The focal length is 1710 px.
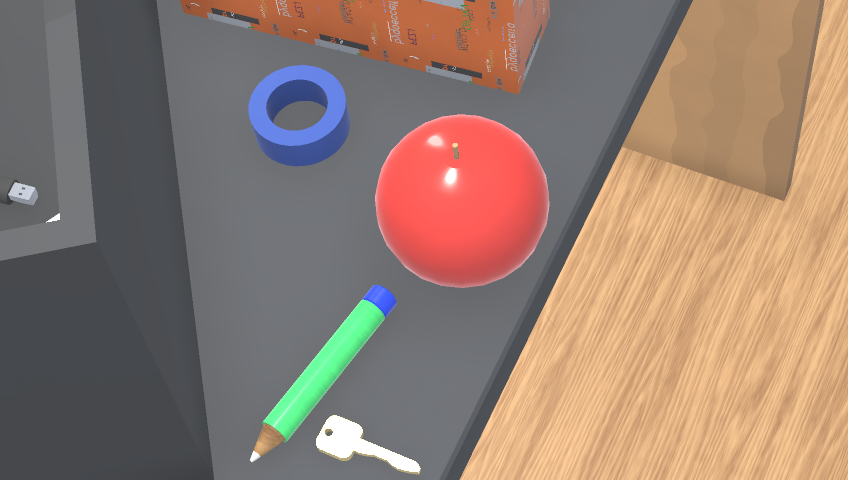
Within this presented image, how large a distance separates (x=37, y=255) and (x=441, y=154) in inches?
9.23

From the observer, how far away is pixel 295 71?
2.917ft

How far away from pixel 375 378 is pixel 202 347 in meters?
0.087

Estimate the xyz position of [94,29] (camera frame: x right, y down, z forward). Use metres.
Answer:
(-0.135, -0.086, 0.700)

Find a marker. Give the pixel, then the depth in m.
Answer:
(324, 369), 0.805 m

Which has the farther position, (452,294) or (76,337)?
(452,294)

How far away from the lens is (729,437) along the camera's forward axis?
153.2 centimetres

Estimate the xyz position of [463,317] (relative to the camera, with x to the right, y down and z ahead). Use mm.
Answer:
(19, 38, 829)

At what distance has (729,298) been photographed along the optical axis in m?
1.603

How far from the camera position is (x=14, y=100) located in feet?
3.003

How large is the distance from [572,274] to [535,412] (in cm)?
14.8

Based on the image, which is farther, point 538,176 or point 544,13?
point 544,13

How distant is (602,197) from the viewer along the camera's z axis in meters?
1.671

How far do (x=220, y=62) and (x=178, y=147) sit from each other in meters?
0.057

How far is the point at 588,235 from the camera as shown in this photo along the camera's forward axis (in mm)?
1650

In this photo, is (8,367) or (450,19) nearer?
(8,367)

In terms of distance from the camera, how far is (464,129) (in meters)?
0.795

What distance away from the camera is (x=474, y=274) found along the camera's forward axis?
2.609 feet
